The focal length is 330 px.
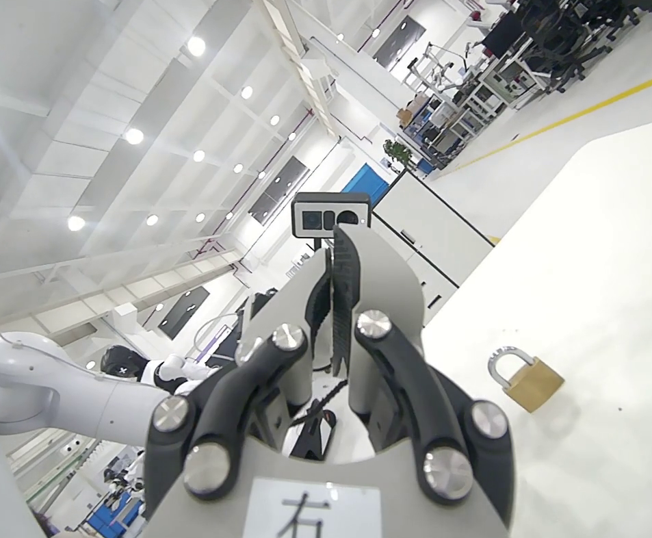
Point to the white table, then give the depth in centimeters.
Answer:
(628, 233), 33.6 centimeters

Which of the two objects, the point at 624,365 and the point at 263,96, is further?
the point at 263,96

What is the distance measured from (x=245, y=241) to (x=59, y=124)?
4.06 m

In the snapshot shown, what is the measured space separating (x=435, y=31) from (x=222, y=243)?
6.16 m

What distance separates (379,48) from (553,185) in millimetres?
7398

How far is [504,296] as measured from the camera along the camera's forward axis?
1.547ft

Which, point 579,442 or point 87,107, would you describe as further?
point 87,107

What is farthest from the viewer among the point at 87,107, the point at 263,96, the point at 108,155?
the point at 263,96

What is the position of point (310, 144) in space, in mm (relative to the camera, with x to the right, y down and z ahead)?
(-281, -2681, 6828)

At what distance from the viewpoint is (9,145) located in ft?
10.05

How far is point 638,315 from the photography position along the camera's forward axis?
0.27 metres

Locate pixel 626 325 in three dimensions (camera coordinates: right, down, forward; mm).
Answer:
(255, 48, 275)

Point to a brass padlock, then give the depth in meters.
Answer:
(531, 380), 0.301 meters

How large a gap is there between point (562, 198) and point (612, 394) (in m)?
0.36

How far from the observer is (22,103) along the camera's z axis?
287.1 centimetres

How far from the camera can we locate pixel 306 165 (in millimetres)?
6811

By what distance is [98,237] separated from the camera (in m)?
4.80

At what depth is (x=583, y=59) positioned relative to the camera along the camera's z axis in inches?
132.26

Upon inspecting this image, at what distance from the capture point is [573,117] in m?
2.77
